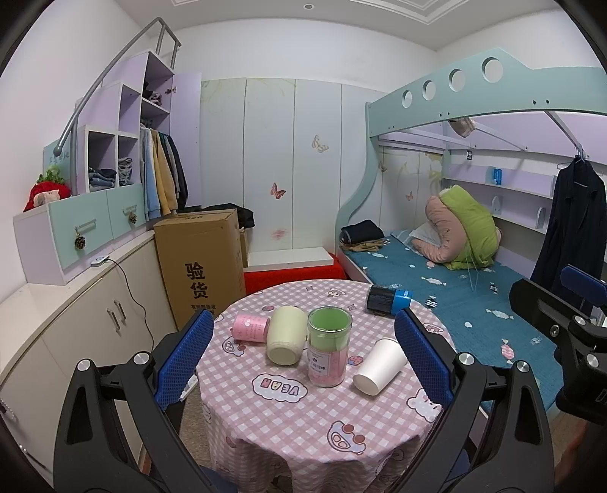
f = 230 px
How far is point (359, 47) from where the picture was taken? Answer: 153.1 centimeters
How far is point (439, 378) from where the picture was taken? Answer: 6.1 centimeters
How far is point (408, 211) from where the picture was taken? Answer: 206.5 centimeters
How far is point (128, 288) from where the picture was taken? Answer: 78.9 centimeters
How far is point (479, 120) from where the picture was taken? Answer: 127.9 centimeters
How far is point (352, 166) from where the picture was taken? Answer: 186.6 centimeters
